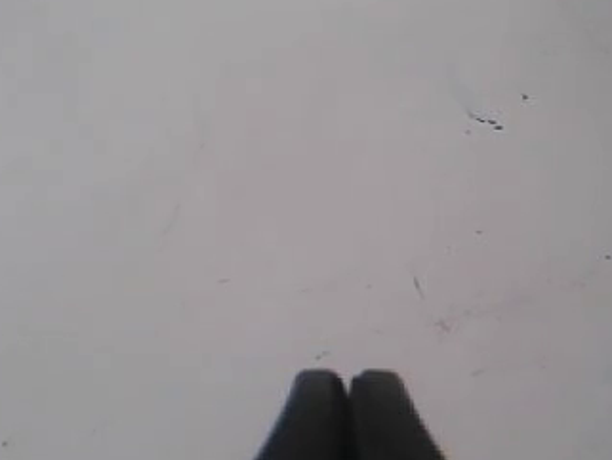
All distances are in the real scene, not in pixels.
How distant is the spot at (382, 54) from the spot at (553, 226)? No need to be exact.
=> Roughly 0.11 meters in a straight line.
For this image, is the spot at (553, 226) less than 0.4 meters away from the camera? Reply YES or NO.
=> YES
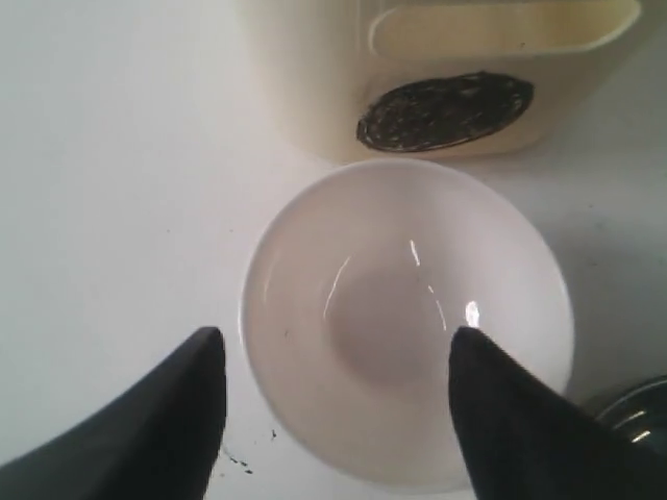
How distant is the spot at (53, 226) from the spot at (557, 133)? No need to be exact.
=> Roughly 0.25 meters in a straight line.
For this image, is the spot at (601, 477) less than 0.1 meters away from the camera? Reply YES or NO.
=> YES
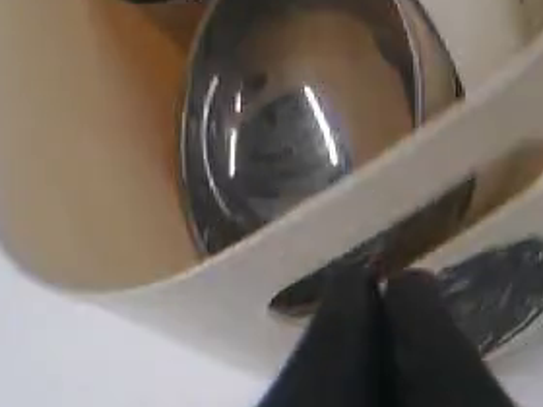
How distant is the spot at (373, 375) from the spot at (49, 264)? No need to be exact.
=> Roughly 0.17 meters in a straight line.
For this image, is the spot at (84, 336) less than 0.2 meters away from the camera? Reply YES or NO.
=> NO
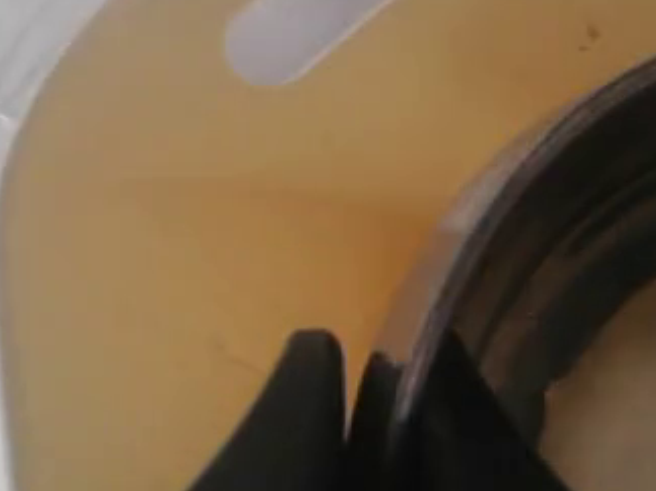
How distant is the spot at (535, 35) from the spot at (273, 392)? No need to be exact.
=> Roughly 0.17 meters in a straight line.
For this image, is the spot at (354, 331) less than 0.2 meters away from the camera? Reply YES or NO.
=> NO
